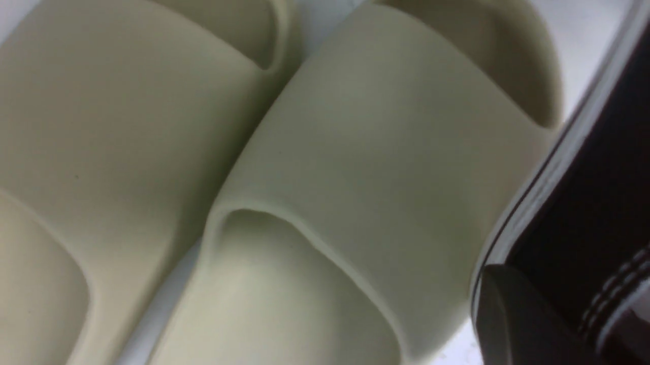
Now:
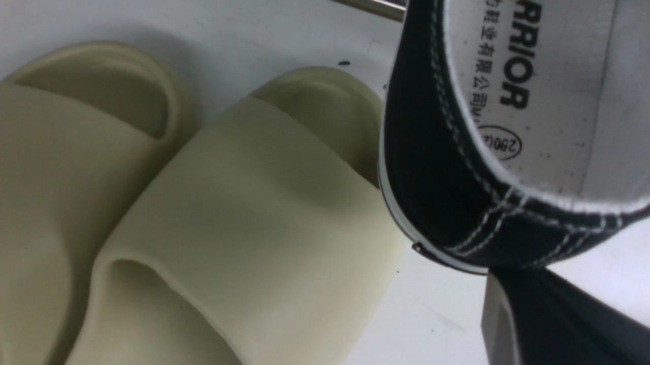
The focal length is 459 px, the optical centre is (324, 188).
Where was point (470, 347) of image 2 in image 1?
hidden
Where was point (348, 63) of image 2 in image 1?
out of view
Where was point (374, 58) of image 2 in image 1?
out of view
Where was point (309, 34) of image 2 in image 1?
out of view
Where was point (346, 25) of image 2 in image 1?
out of view
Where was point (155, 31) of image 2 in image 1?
out of view
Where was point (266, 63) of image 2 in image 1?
out of view
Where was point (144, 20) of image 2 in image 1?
out of view
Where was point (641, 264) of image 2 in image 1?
out of view
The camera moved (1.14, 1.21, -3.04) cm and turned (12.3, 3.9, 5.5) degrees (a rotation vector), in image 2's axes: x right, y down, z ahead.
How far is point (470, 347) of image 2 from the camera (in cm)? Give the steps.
In image 1: hidden, so can't triangulate
Estimated depth ≈ 22.3 cm
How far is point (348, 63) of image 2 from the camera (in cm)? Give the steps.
In image 1: out of view, so can't triangulate
Estimated depth ≈ 24.8 cm
